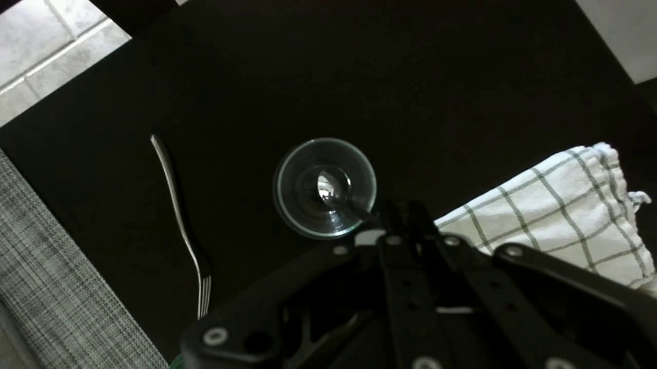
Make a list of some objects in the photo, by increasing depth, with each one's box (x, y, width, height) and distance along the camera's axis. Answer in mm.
gray woven placemat: [0, 150, 167, 219]; 359 mm
white checkered towel: [435, 143, 220, 145]; 360 mm
silver fork: [151, 134, 61, 186]; 368 mm

